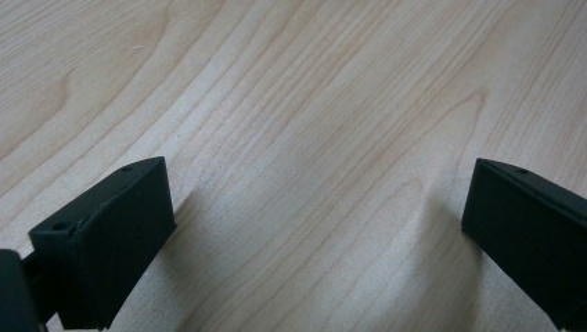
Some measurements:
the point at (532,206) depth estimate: 6.4 cm
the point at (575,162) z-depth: 10.4 cm
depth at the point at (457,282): 8.8 cm
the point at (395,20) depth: 13.3 cm
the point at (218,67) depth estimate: 12.2 cm
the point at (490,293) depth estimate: 8.6 cm
